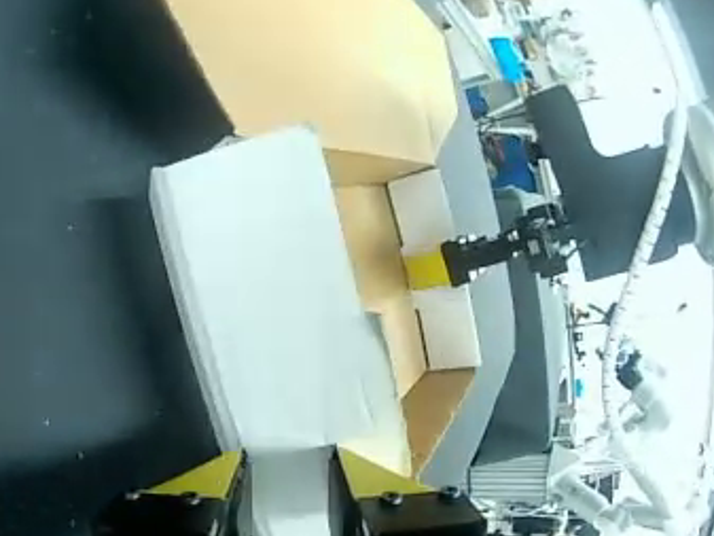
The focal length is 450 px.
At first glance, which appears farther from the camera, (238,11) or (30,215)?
(238,11)

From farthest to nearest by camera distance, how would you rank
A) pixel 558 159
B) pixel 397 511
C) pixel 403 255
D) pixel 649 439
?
pixel 649 439 > pixel 403 255 > pixel 558 159 > pixel 397 511

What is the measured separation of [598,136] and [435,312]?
15.229 ft

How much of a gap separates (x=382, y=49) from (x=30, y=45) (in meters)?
0.163

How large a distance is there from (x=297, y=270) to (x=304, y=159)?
29 millimetres

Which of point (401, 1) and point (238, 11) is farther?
point (401, 1)

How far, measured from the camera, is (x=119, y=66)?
12.8 centimetres

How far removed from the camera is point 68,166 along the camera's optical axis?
0.355ft

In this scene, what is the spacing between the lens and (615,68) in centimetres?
373.5

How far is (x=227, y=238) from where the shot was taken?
107 millimetres

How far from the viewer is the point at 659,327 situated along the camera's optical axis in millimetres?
3765

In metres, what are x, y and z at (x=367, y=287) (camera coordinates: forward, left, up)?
(0.247, -0.006, -0.011)

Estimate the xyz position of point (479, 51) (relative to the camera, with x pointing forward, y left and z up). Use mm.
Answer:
(1585, -511, 857)

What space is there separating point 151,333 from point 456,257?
0.629ft

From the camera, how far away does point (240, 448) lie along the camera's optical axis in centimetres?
10.9

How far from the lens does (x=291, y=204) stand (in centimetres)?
11.1

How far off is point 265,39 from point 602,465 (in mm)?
2086

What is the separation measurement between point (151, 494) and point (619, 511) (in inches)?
70.36

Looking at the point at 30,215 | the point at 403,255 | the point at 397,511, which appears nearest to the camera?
the point at 397,511

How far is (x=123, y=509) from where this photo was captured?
2.63 inches

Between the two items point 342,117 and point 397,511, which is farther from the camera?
point 342,117

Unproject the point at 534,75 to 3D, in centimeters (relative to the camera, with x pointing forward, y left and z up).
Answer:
(404.9, -188.6, 198.4)

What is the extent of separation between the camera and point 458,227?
1.493 feet
